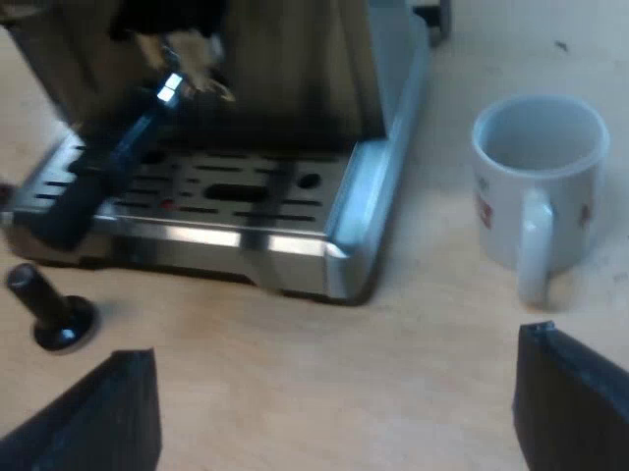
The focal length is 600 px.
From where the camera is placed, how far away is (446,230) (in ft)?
1.562

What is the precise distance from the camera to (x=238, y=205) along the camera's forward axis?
0.457 meters

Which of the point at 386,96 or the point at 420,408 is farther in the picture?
the point at 386,96

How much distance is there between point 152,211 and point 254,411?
7.02 inches

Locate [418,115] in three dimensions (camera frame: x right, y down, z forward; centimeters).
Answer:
(9.1, -12.6, 57.8)

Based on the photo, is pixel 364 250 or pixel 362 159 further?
pixel 362 159

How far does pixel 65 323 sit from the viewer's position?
0.467 m

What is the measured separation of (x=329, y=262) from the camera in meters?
0.414

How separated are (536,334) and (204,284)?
1.342ft

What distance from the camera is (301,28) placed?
43.4cm

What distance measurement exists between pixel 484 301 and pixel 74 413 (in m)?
0.376

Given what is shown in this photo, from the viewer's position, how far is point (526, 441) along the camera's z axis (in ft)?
0.340

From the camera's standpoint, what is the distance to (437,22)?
626 millimetres

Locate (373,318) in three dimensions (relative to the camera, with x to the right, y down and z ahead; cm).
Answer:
(3.7, 5.2, 43.4)

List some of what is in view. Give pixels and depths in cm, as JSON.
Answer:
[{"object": "white mug", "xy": [536, 186], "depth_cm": 36.8}]

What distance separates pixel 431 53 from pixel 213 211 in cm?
32.5

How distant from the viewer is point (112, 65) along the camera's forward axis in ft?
1.678
